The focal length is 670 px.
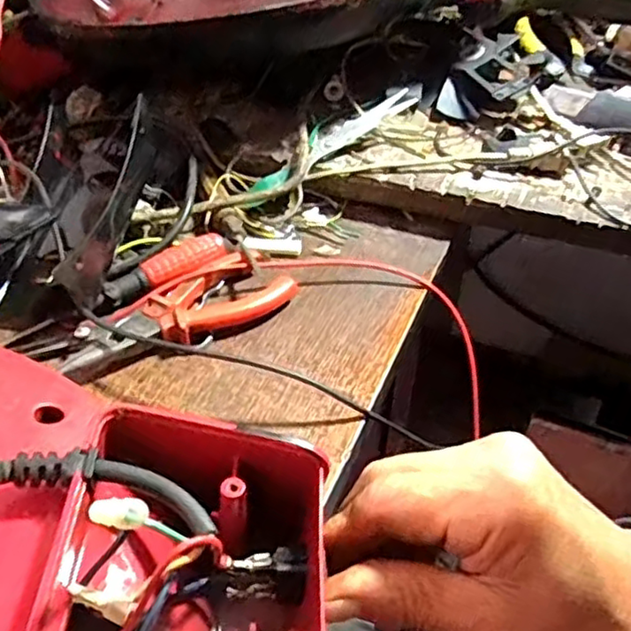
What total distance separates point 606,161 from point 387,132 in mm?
162

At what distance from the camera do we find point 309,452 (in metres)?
0.241

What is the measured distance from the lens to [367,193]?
1.587 ft

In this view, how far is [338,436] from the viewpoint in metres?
0.343

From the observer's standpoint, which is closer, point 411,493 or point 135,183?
point 411,493

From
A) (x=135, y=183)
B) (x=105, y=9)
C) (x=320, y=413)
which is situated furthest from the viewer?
(x=105, y=9)

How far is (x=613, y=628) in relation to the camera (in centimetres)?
21.5

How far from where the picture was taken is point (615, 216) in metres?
0.438

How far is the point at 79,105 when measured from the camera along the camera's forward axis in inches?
20.81

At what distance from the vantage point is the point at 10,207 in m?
0.403

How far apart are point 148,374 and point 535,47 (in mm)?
428

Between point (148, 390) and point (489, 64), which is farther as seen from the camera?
point (489, 64)

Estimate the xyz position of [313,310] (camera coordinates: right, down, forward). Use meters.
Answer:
(-0.001, -0.003, 0.417)

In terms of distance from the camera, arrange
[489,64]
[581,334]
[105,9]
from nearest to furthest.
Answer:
[489,64]
[105,9]
[581,334]

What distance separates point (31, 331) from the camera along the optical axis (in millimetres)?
389

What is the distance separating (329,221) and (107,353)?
19.3 cm

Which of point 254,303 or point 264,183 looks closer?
point 254,303

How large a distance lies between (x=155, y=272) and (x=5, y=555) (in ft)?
0.722

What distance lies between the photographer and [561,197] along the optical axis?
1.490ft

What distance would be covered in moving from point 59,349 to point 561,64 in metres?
0.440

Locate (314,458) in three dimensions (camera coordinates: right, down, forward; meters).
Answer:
(0.000, 0.052, 0.241)

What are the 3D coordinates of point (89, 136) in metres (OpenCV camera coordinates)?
(-0.176, -0.140, 0.520)

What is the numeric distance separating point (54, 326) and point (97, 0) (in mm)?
400
